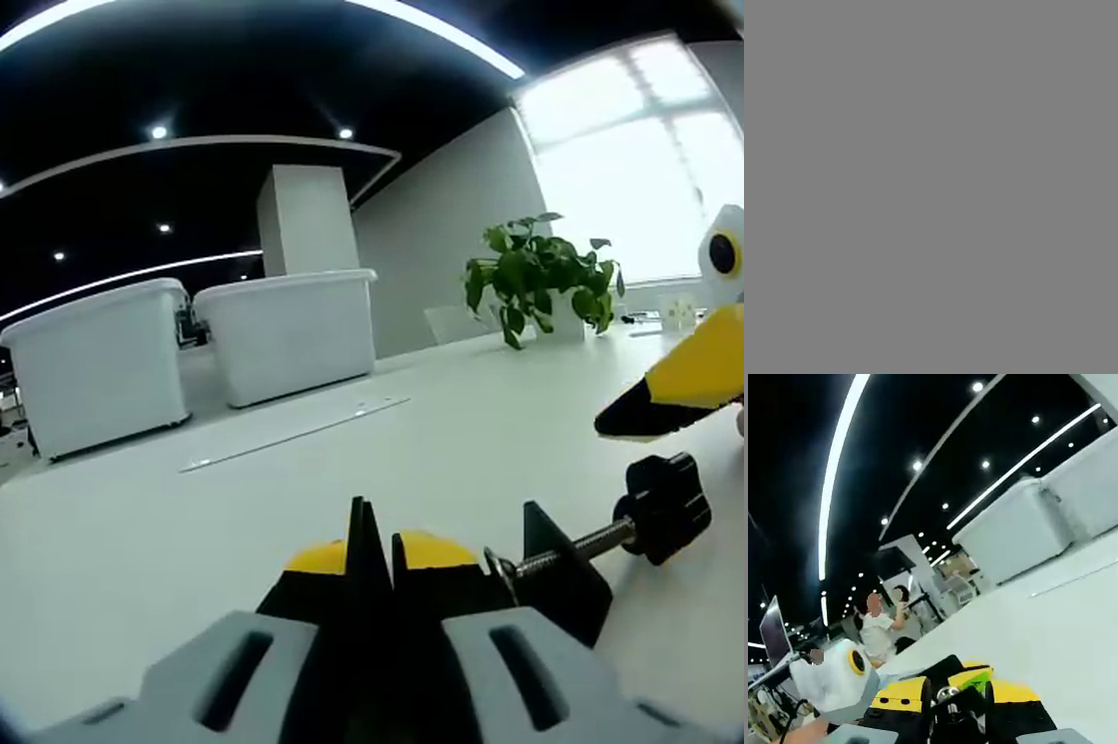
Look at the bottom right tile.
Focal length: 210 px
(1) How far away from the viewer does the knob at pixel x=956, y=729 sit?
Solution: 0.09 m
(2) I want to know how far the spot at x=918, y=618 is from the camera.
Solution: 2.34 m
(3) The spot at x=918, y=618 to the spot at x=808, y=489, how far?
Solution: 2.31 m
(4) At what distance from the camera does the spot at x=1037, y=628 appear?
Solution: 0.25 m
(5) Quick one: the spot at x=837, y=499 nearer the lens than the spot at x=808, y=489? (Y/N)
Solution: N
(6) Range to the spot at x=1058, y=513?
Solution: 0.68 m
